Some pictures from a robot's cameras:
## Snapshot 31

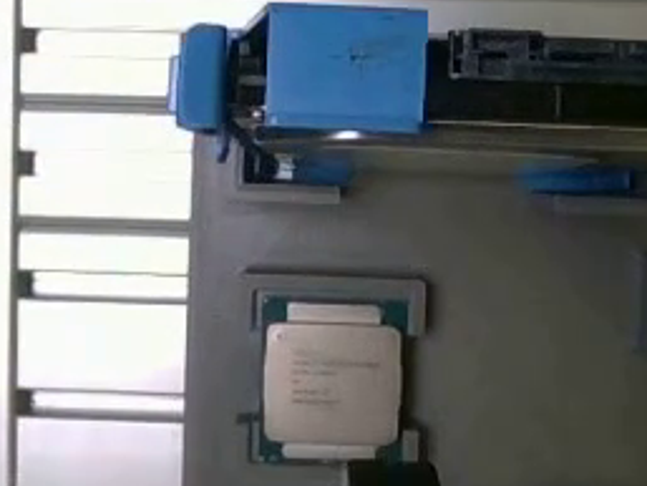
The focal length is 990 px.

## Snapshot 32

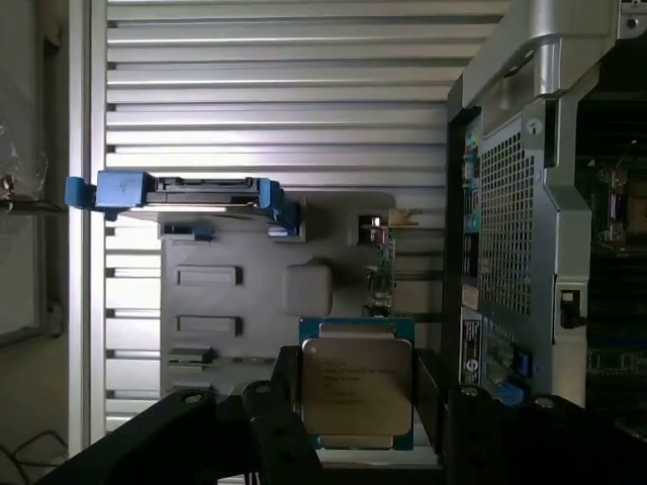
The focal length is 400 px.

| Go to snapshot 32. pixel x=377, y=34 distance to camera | 37 centimeters |
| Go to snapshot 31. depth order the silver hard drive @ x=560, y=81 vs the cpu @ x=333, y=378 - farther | the cpu |
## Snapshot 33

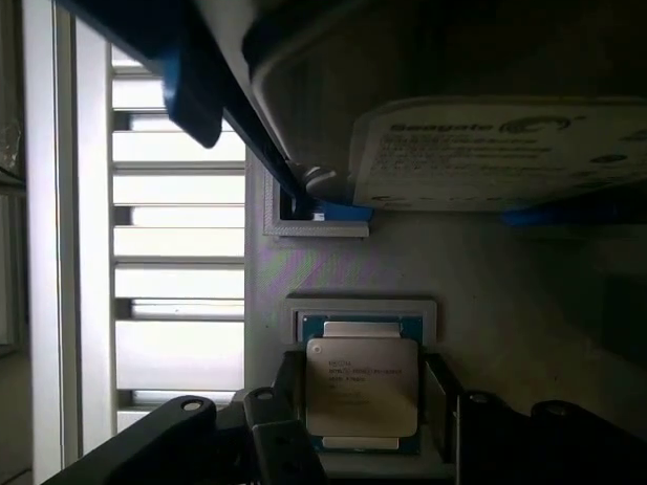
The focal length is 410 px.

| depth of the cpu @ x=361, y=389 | 14 centimeters |
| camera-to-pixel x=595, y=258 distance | 16 centimeters |
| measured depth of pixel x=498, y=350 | 16 centimeters |
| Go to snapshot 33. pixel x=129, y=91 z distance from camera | 18 centimeters |
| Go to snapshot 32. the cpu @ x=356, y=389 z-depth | 13 centimeters |
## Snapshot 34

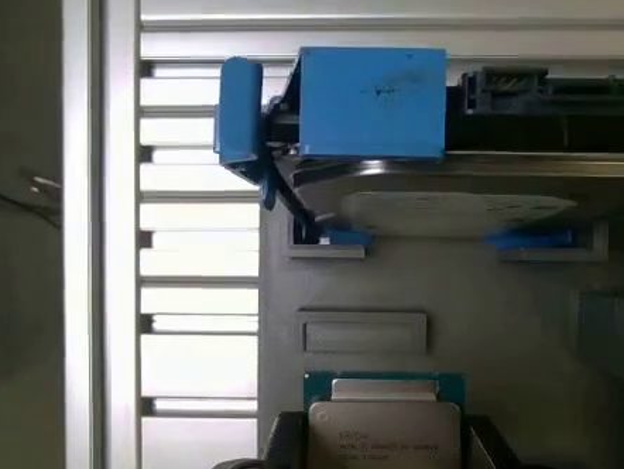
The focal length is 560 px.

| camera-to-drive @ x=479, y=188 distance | 12 centimeters |
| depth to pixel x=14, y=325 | 112 centimeters |
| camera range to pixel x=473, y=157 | 10 centimeters |
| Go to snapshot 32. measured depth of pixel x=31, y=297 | 112 centimeters |
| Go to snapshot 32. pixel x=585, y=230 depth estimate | 20 centimeters |
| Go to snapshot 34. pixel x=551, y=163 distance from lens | 10 centimeters |
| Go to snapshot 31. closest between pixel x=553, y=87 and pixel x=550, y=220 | pixel x=553, y=87 |
